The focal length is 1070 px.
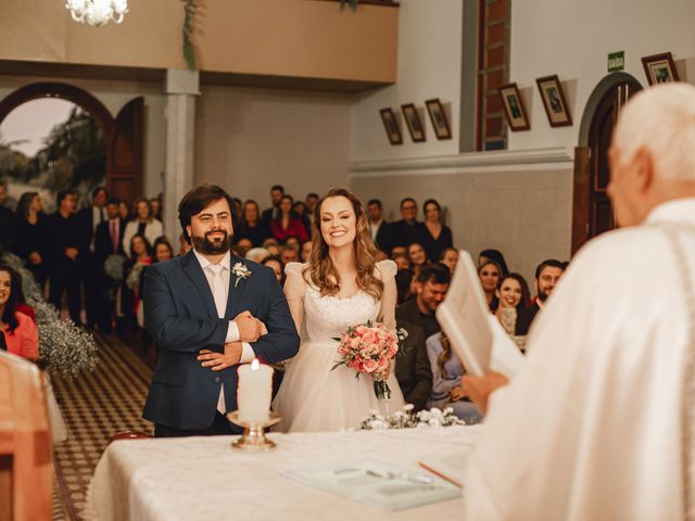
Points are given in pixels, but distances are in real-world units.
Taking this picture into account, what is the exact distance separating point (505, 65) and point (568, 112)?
6.26 feet

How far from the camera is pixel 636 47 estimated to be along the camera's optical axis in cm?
1050

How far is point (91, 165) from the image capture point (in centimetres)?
1720

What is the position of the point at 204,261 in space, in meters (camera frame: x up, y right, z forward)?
(0.00, -0.58, 4.38)

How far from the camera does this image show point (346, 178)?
59.8 feet

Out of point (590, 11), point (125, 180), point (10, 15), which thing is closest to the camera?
point (590, 11)

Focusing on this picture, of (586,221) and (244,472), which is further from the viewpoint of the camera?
(586,221)

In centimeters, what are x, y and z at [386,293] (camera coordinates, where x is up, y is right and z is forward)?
(-16, 19, 525)

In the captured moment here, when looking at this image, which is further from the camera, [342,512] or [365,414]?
[365,414]

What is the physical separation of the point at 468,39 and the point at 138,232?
5.13m

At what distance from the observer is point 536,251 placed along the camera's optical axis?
40.4 feet

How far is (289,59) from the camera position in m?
15.6

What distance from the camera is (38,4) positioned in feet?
46.9

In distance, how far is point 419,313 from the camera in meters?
7.48

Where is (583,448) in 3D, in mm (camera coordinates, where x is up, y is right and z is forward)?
(-338, 423, 1921)

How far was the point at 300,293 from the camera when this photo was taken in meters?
5.22

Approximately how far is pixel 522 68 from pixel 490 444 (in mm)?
11135

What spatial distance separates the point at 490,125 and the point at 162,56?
182 inches

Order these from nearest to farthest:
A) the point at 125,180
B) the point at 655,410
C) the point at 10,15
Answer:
the point at 655,410 → the point at 10,15 → the point at 125,180

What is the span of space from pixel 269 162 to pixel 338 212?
42.1ft

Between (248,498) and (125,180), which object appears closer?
(248,498)

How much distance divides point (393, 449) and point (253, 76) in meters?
13.5

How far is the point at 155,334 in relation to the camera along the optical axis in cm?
419
